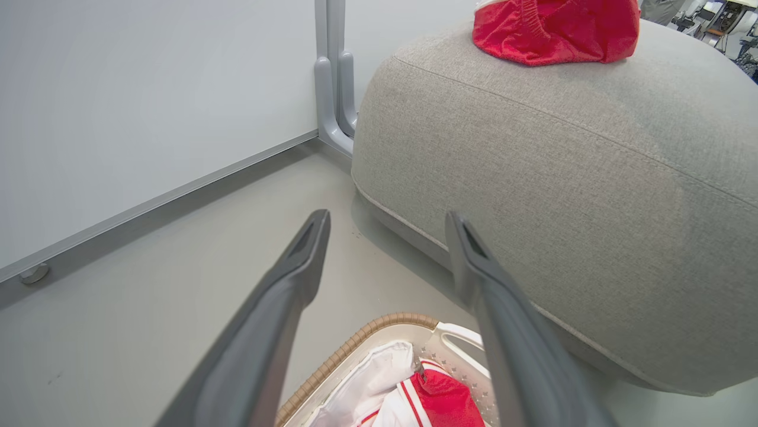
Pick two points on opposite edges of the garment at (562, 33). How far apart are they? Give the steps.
Real span ~ 17.1 cm
Opposite edges: (472, 33), (638, 33)
Span in the image = 638 - 472 = 166 px
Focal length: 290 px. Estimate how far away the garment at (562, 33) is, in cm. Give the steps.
Distance from the camera = focal length * real span / span in the image = 290 * 17.1 / 166 = 29.9 cm
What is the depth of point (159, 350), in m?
0.357
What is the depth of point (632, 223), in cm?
25.8
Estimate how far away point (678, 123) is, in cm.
25.0
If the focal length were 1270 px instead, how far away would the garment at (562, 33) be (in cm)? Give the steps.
Distance from the camera = focal length * real span / span in the image = 1270 * 17.1 / 166 = 130.8 cm
